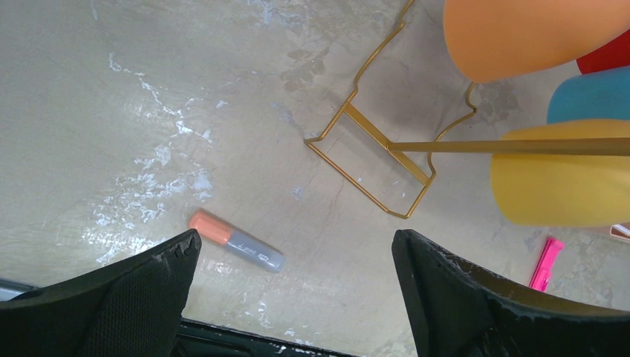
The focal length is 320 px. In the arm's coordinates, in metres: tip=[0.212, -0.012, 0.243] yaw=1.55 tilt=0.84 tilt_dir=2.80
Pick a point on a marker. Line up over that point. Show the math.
Marker: at (213, 228)
Spot straight below the gripper: (243, 193)
Gap right in the picture ≈ -0.034 m
Gap up in the picture ≈ -0.036 m
Picture right, in the arm's axes = (cos(yaw), sin(yaw)) = (cos(1.55), sin(1.55)) = (0.021, 1.000)
Picture up, in the arm's axes = (-sin(yaw), cos(yaw)) = (-1.000, 0.021)
Move = gap right × picture right + gap up × picture up = -0.034 × (0.021, 1.000) + (-0.036) × (-1.000, 0.021) = (0.035, -0.035) m
Goal = tip + move = (0.212, -0.012) + (0.035, -0.035) = (0.247, -0.047) m
Length of the move = √(0.035² + (-0.035)²) = 0.049 m
Lined up before moving (within 0.02 m)? 0.049 ≥ 0.02, so no
